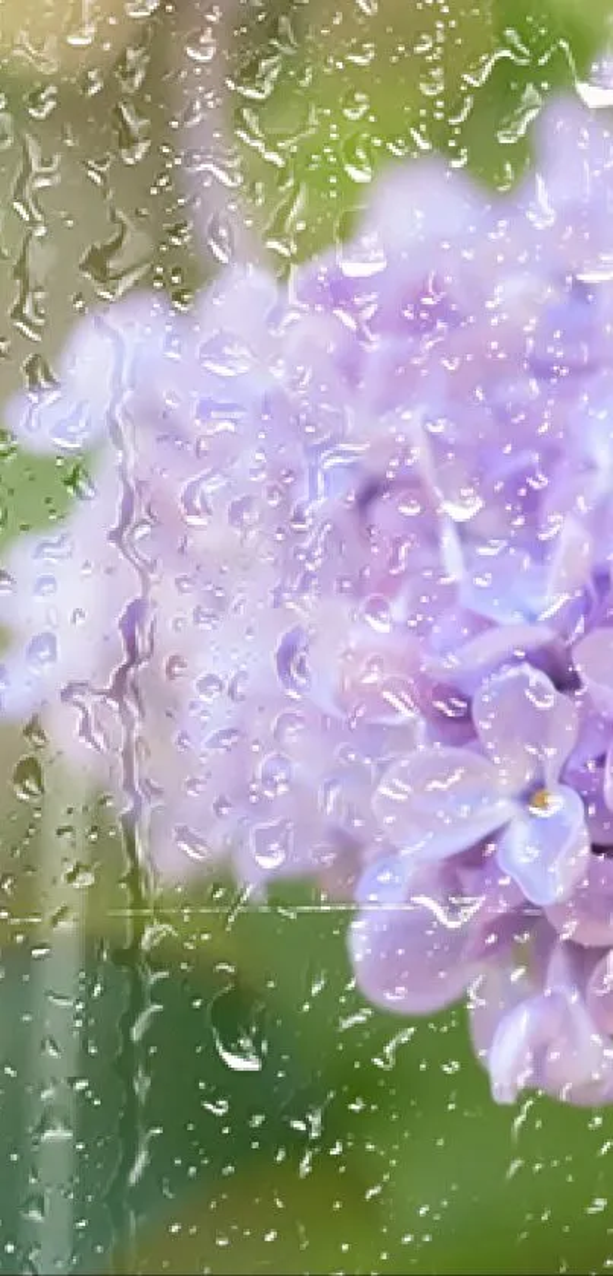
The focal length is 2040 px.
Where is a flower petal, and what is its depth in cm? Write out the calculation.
Location: (411, 939)
Opposite edges: (396, 857), (423, 1013)
Size in the image = √((423 − 396)² + (1013 − 857)²) = 158 px
Actual size ≈ 1.2 cm
Depth = focal length × actual size / size in the image = 2040 × 1.2 / 158 = 15.5 cm
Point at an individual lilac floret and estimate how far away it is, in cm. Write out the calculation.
Location: (498, 790)
Opposite edges: (431, 863), (562, 695)
Size in the image = √((562 − 431)² + (863 − 695)²) = 213 px
Actual size ≈ 1.5 cm
Depth = focal length × actual size / size in the image = 2040 × 1.5 / 213 = 14.4 cm
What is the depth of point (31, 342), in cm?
16.1
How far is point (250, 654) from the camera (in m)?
0.155
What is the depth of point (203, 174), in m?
0.162
